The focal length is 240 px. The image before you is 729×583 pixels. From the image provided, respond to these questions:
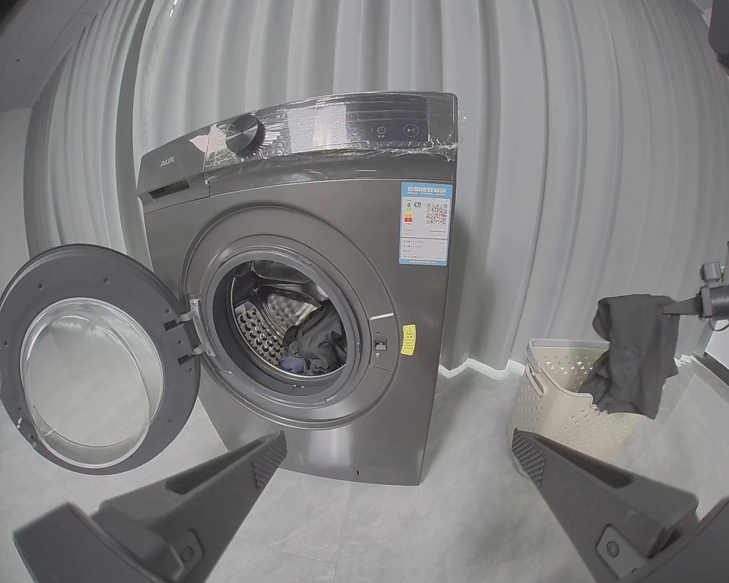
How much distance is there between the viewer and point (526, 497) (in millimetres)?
420

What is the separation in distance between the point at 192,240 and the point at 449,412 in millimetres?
911

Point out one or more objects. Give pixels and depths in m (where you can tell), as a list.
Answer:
- basket [557, 394]: 0.391 m
- hanging garment [636, 354]

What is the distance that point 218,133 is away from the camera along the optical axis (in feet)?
1.062

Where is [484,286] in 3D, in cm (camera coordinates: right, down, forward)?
(50.5, -2.9, 94.0)

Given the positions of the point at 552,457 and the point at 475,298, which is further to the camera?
the point at 475,298

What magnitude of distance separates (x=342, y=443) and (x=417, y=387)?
245 mm

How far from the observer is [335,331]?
1.999ft

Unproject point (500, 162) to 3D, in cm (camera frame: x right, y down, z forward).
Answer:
(50.1, -50.9, 77.8)

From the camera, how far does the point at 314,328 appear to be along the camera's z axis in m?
0.621

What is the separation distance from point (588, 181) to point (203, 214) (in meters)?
1.237

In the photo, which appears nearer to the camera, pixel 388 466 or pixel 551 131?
pixel 388 466

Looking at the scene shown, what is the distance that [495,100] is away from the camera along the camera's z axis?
0.676 m

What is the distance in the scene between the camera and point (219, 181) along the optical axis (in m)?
0.345

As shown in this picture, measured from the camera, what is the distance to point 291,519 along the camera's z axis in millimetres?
445

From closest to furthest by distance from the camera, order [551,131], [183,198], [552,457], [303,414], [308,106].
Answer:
1. [552,457]
2. [308,106]
3. [183,198]
4. [303,414]
5. [551,131]

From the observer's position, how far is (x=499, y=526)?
36.7 centimetres

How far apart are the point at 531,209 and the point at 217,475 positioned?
101.0 centimetres
